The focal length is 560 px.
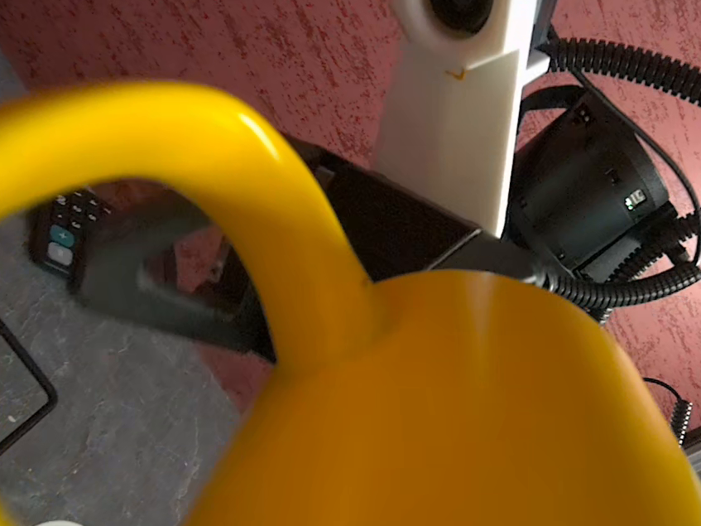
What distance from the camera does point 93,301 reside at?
0.128 metres

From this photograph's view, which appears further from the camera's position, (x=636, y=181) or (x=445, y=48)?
(x=636, y=181)

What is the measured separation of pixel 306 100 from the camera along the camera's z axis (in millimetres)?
725

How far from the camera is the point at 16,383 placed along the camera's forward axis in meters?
0.501

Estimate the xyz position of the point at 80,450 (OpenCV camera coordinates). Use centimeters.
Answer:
(-22.9, 15.4, 52.6)

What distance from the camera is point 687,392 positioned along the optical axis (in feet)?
2.508

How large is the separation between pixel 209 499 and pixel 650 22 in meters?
0.756

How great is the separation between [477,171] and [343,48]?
573 millimetres

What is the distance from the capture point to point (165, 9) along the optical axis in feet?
2.357

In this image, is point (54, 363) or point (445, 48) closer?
point (445, 48)

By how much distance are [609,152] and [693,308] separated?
0.654 m

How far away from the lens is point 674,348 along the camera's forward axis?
74.9cm

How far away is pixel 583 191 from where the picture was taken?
220 millimetres

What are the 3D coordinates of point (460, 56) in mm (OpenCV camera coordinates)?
(32, -55, 159)

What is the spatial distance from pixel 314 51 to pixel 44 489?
0.506 m

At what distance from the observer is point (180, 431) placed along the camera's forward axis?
0.653 meters

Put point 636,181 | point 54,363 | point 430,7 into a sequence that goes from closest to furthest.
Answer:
point 430,7
point 636,181
point 54,363

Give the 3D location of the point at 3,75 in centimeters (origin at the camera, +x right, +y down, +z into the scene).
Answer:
(-35.3, -18.0, 66.9)

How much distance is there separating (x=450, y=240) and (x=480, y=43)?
51 millimetres

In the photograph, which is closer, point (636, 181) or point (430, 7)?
point (430, 7)

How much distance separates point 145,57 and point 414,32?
0.648m

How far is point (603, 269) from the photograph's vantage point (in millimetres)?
236

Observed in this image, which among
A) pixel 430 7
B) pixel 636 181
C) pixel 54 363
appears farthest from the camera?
pixel 54 363
